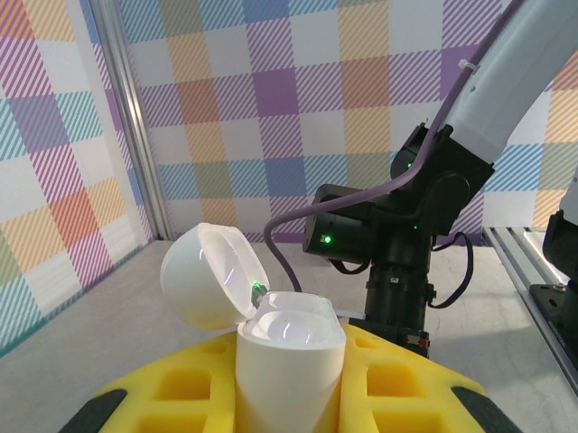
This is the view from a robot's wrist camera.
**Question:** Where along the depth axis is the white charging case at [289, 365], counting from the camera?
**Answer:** About 2.4 inches.

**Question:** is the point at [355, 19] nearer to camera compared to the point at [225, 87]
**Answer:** Yep.

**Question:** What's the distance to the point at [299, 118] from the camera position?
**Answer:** About 28.4 inches.

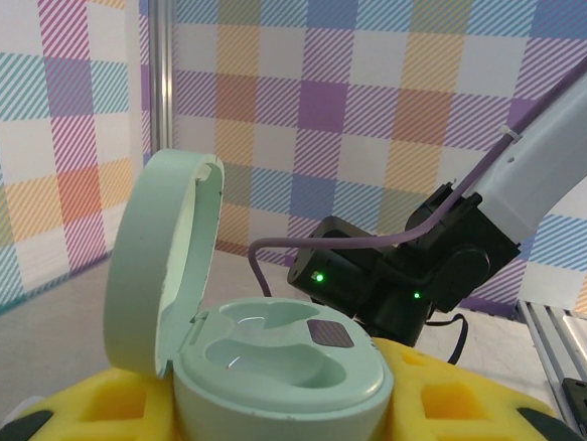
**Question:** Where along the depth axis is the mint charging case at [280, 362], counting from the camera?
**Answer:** About 2.7 inches.

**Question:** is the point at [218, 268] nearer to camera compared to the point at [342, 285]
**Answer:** Nope.

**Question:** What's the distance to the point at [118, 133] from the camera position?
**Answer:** About 28.9 inches.

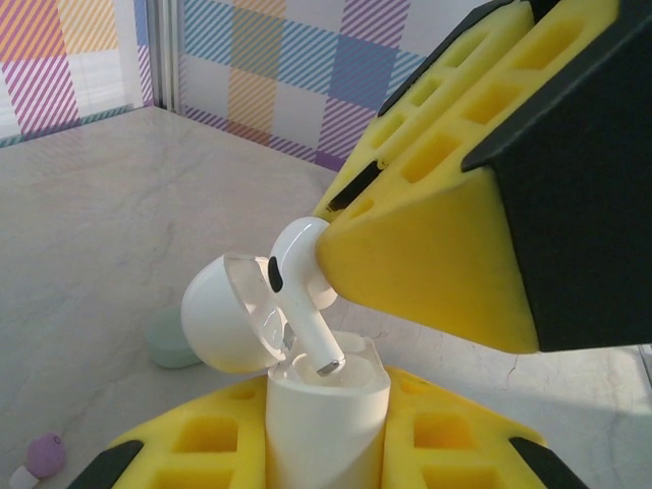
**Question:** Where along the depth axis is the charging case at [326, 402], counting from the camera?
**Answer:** About 2.3 inches.

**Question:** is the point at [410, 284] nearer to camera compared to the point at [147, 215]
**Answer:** Yep.

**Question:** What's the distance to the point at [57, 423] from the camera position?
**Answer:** About 9.0 inches.

